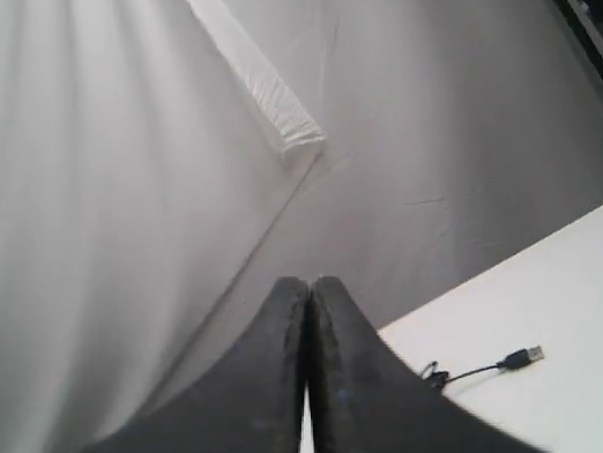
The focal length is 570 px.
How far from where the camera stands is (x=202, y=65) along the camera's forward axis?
108.7cm

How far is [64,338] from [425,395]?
4.208ft

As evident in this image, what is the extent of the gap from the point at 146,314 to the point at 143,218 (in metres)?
0.21

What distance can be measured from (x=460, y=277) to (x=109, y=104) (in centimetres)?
79.5

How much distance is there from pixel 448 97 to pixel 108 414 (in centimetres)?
99.4

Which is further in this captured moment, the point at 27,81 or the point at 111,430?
the point at 111,430

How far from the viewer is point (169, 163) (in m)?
1.14

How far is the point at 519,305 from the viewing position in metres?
0.61

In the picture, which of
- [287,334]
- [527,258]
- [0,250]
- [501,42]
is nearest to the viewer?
[287,334]

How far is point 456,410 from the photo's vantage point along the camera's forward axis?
68mm

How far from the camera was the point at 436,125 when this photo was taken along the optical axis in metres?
1.13

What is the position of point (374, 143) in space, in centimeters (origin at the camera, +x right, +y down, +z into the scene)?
(14.8, -16.7, 114.3)

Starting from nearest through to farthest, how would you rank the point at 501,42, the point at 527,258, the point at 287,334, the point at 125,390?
the point at 287,334 → the point at 527,258 → the point at 501,42 → the point at 125,390

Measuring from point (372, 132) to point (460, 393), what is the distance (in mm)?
689

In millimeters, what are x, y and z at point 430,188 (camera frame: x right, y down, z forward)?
(264, -77, 1163)

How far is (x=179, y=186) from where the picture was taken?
1.16 metres

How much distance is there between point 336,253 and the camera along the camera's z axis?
1201 millimetres

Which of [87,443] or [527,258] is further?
[87,443]

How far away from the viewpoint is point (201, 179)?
1.15 m

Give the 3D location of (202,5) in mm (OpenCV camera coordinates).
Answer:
(-187, -419, 1058)

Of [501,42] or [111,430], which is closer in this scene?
[501,42]

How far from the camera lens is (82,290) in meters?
1.21

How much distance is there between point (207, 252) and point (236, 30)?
17.83 inches
